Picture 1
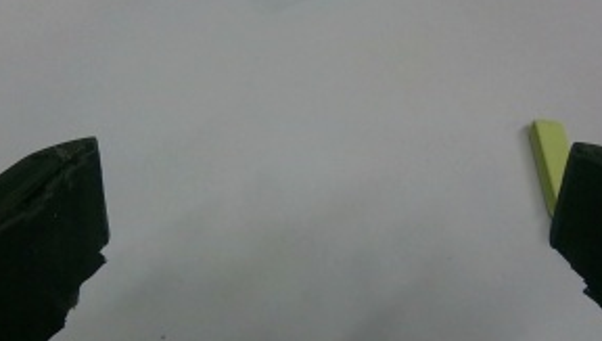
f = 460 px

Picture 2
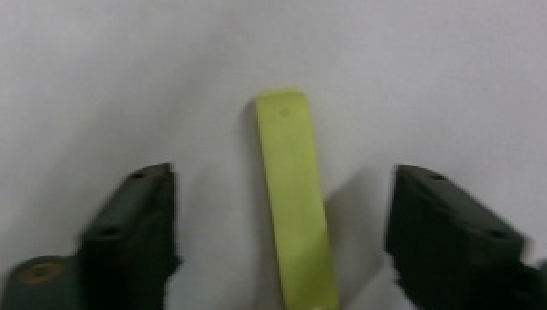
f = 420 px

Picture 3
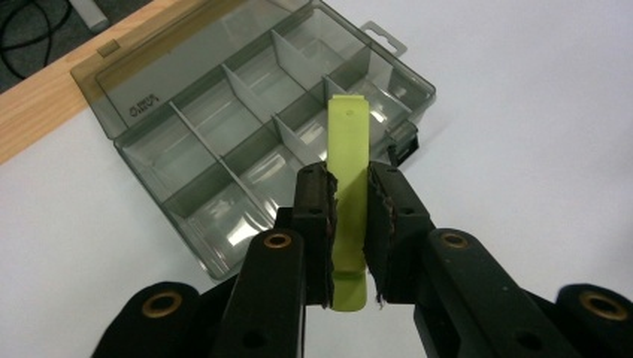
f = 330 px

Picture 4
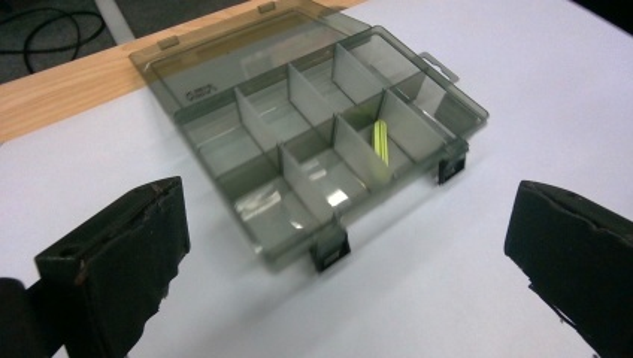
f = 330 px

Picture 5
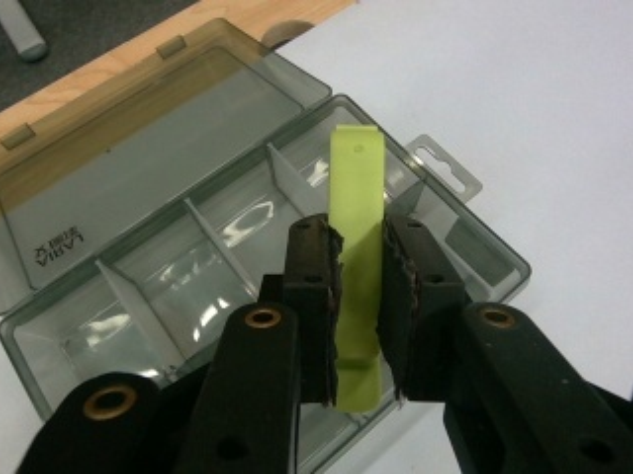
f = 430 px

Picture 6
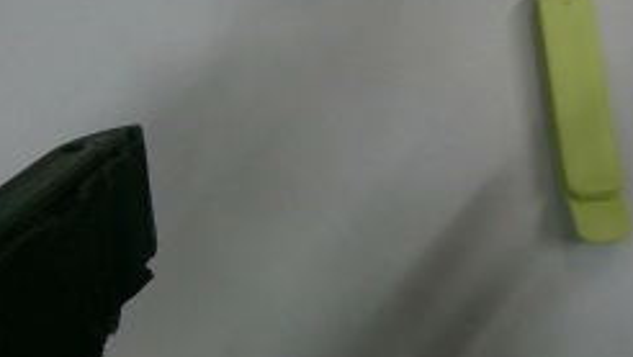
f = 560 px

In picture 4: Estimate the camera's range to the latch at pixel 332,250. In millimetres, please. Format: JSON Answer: {"answer_mm": 205}
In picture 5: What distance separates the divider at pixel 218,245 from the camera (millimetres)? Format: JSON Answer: {"answer_mm": 195}
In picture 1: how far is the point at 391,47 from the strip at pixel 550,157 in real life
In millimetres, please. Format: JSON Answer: {"answer_mm": 109}
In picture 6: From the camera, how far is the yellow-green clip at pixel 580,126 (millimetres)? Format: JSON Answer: {"answer_mm": 130}
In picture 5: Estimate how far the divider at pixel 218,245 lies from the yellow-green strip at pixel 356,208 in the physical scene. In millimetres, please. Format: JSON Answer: {"answer_mm": 119}
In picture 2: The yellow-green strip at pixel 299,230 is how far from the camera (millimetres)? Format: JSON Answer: {"answer_mm": 103}
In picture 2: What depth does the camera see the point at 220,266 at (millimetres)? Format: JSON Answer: {"answer_mm": 112}
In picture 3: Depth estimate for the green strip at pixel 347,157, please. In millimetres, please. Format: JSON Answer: {"answer_mm": 88}
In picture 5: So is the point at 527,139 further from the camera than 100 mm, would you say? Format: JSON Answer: {"answer": true}
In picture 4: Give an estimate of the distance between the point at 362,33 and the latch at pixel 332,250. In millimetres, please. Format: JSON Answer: {"answer_mm": 194}
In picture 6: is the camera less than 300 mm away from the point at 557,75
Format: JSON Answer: {"answer": true}
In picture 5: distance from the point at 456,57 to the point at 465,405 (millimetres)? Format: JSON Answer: {"answer_mm": 265}
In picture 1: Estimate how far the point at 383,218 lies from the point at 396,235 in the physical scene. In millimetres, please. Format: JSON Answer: {"answer_mm": 10}
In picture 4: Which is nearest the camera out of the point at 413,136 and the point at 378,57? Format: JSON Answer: {"answer": "point at 413,136"}
